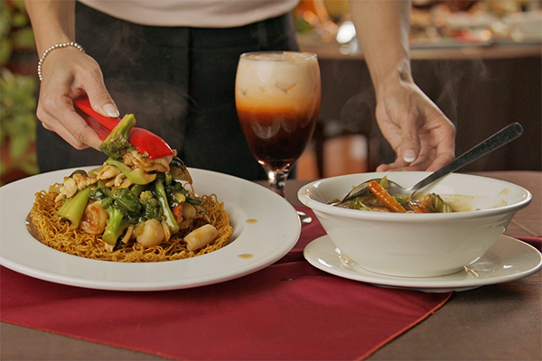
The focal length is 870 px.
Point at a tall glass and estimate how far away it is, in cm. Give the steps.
Position in the image: (278, 107)
Endpoints: (276, 192), (278, 51)
Span in the image = sqrt((278 - 276)^2 + (192 - 51)^2) = 141 px
True span ≈ 16.3 cm
Distance from the camera = focal length * true span / span in the image = 870 * 16.3 / 141 = 100.6 cm
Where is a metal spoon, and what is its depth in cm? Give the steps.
Position in the image: (447, 168)
Endpoints: (339, 204), (521, 132)
Span in the image = sqrt((521 - 339)^2 + (204 - 132)^2) = 196 px
True span ≈ 18.1 cm
Distance from the camera = focal length * true span / span in the image = 870 * 18.1 / 196 = 80.3 cm
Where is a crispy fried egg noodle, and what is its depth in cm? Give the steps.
Position in the image: (131, 249)
Endpoints: (33, 226), (230, 238)
Span in the image = sqrt((230 - 33)^2 + (238 - 226)^2) = 197 px
True span ≈ 19.1 cm
Distance from the camera = focal length * true span / span in the image = 870 * 19.1 / 197 = 84.4 cm
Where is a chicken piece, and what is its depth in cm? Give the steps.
Position in the image: (147, 162)
Endpoints: (123, 158), (169, 166)
Span in the image = sqrt((169 - 123)^2 + (166 - 158)^2) = 47 px
True span ≈ 4.5 cm
Distance from the camera = focal length * true span / span in the image = 870 * 4.5 / 47 = 83.3 cm
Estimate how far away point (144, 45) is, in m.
1.253
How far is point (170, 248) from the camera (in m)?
0.842
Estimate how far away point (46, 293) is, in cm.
75.2
